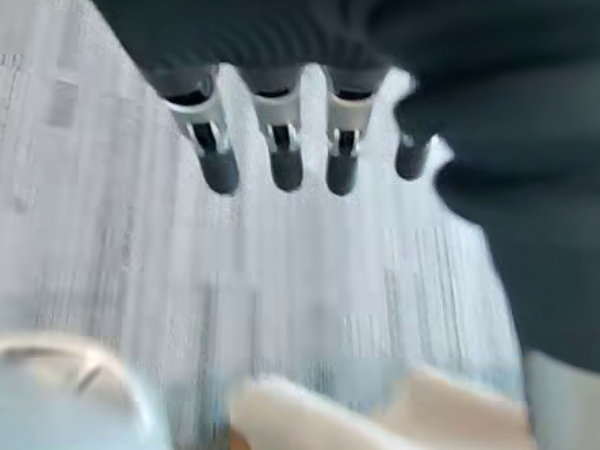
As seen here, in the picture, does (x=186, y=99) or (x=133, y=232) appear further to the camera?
(x=133, y=232)

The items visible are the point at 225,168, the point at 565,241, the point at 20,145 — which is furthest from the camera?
the point at 20,145

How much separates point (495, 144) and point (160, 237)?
57.9 centimetres

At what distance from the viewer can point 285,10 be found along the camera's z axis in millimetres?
76

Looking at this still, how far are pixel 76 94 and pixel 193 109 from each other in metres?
0.563

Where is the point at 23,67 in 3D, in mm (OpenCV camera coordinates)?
(-389, -222, 579)

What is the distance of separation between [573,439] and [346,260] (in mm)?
657

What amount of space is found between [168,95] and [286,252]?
57.5 centimetres

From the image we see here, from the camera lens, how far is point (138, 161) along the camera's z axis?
0.603 m

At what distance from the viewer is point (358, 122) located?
0.156 metres

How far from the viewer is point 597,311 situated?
66mm

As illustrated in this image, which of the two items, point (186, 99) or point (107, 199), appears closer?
point (186, 99)

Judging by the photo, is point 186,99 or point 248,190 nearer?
point 186,99

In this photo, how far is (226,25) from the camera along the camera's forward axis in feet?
0.270

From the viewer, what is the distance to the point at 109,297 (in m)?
0.543

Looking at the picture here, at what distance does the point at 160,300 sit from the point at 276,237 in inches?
8.25

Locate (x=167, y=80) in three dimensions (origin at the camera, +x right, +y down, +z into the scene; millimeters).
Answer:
(-35, -38, 108)

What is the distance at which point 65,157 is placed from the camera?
558mm

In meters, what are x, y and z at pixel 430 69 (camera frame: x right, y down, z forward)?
(0.021, -0.025, 0.066)

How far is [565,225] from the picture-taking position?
0.060 m

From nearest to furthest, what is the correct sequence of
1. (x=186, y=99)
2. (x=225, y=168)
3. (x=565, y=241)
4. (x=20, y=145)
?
(x=565, y=241) → (x=186, y=99) → (x=225, y=168) → (x=20, y=145)

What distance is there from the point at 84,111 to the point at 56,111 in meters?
0.035

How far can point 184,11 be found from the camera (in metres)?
0.080
